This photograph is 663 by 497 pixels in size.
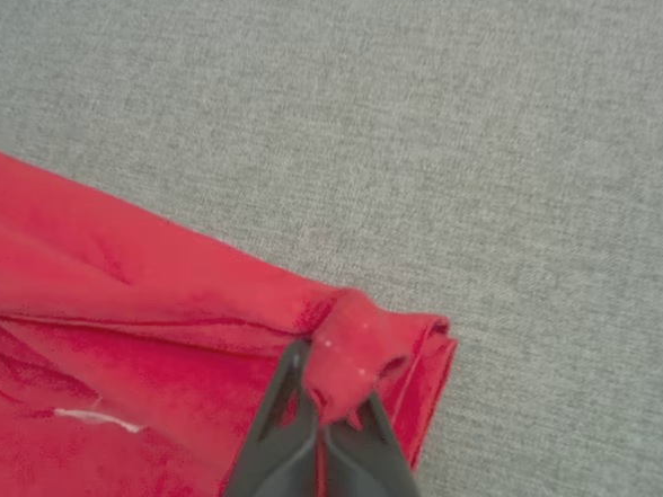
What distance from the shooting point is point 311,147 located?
184mm

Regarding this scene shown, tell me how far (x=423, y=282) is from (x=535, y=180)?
1.81 inches

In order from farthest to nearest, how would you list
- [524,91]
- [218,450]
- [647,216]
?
[524,91] > [647,216] > [218,450]

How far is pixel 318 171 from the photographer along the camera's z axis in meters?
0.180

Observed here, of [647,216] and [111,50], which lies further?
[111,50]

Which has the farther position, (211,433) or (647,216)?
(647,216)

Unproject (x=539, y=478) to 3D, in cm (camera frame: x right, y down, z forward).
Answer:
(5.4, 5.9, 14.1)

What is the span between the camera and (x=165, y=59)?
0.206 meters

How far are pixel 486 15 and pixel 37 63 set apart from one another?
16.5cm

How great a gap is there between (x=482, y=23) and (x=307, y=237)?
0.096m

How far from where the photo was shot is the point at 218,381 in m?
0.149

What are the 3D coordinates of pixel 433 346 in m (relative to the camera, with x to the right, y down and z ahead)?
(0.028, 0.027, 0.152)

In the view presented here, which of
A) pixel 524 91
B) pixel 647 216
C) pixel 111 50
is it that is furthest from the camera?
pixel 111 50

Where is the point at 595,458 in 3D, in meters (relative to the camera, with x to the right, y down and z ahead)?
(0.068, 0.054, 0.141)

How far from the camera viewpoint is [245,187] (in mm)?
181

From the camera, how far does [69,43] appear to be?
21.5 centimetres

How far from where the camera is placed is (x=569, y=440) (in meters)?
0.144

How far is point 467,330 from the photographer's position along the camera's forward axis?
0.513 ft

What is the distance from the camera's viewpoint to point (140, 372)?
0.499 ft

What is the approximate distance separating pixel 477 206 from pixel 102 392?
0.123m

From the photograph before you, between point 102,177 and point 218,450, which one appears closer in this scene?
point 218,450

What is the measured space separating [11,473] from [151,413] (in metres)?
0.051

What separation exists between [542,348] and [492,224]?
39 millimetres
